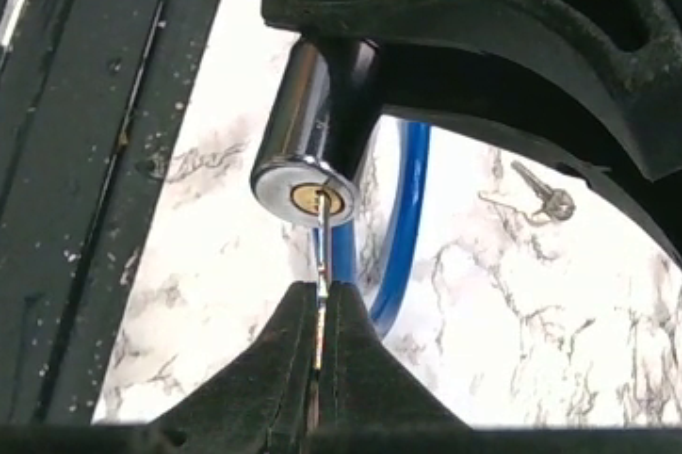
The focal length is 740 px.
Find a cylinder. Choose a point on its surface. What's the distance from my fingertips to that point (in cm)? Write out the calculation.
Where the fingertips would meet: pixel (327, 299), depth ~ 14.9 cm
Cylinder: pixel (324, 112), depth ~ 15.7 cm
Ahead = object depth - fingertip depth = 15.7 - 14.9 = 0.8 cm
Right of the fingertips ~ -0.1 cm
Down from the fingertips ~ -3.9 cm
Straight-line distance = sqrt(ahead**2 + right**2 + down**2) = sqrt(0.8**2 + (-0.1)**2 + (-3.9)**2) = 4.0 cm
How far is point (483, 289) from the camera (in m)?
0.40
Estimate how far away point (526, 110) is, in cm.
15.4
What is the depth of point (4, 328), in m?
0.33
